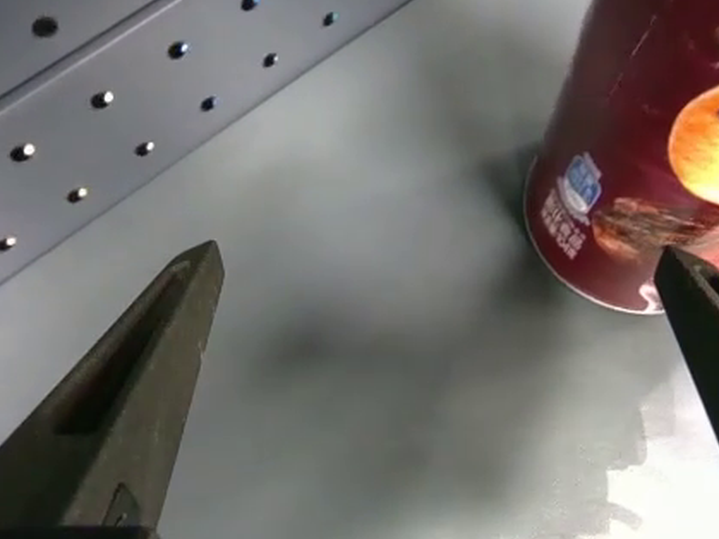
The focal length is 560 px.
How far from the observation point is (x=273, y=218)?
19.3 cm

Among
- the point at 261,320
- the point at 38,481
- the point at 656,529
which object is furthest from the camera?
the point at 261,320

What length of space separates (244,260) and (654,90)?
0.132 m

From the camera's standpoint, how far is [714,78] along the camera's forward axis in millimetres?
84

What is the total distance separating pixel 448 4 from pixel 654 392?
15.2 centimetres

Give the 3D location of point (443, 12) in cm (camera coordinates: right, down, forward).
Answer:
(3.1, -9.4, 20.8)

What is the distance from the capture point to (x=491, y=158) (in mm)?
188

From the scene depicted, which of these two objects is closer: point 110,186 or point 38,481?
point 38,481

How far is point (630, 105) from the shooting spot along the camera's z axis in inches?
4.00

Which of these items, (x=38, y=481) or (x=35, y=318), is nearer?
(x=38, y=481)

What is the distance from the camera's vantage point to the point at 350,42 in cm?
21.0

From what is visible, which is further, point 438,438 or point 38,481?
point 438,438

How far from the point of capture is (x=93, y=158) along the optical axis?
181 millimetres

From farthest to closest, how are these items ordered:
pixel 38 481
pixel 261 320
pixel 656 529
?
pixel 261 320, pixel 656 529, pixel 38 481

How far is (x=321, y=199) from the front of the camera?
19.3 cm

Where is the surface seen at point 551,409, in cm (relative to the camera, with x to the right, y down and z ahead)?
(5.6, 4.1, 16.0)

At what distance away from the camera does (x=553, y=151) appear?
0.140 metres

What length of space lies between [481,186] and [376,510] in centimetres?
10.6

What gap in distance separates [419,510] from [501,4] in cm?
17.6

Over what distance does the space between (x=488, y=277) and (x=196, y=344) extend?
3.76 inches

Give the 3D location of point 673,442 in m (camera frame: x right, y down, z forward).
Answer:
(0.089, 0.049, 0.152)

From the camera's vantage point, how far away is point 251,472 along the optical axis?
0.165 meters

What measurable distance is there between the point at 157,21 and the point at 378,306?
0.330 ft
